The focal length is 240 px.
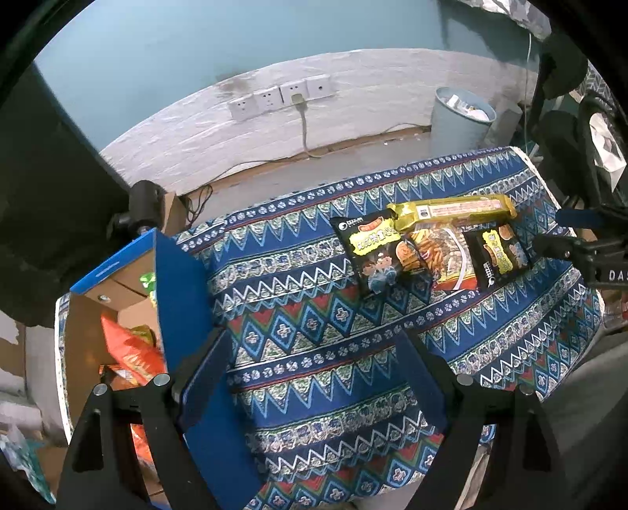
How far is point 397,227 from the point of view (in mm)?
284

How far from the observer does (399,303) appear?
0.913ft

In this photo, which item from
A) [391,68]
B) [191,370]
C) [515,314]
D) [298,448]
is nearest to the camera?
[191,370]

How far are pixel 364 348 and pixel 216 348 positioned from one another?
7.97 inches

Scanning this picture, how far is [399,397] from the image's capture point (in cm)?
22.7

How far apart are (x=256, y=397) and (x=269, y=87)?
79.1 cm

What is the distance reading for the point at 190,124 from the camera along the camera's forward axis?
62.2cm

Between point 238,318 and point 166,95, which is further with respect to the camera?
point 166,95

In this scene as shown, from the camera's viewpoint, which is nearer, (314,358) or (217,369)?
(217,369)

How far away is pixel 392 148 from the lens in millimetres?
868

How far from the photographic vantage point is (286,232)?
0.319m

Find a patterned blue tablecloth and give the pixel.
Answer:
[314,353]

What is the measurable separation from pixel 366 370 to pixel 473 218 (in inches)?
10.12

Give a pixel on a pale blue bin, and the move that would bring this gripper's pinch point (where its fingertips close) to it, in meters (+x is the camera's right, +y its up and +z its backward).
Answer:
[459, 118], offset (0.474, 0.505, -0.430)

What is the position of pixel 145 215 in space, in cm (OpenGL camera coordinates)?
(-55.8, 16.3, -65.5)

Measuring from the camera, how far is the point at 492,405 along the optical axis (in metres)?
0.053

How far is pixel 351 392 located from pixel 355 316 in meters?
0.090

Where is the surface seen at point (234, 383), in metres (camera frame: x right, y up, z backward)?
(-0.090, -0.138, -0.245)

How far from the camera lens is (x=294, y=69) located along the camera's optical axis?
21.83 inches
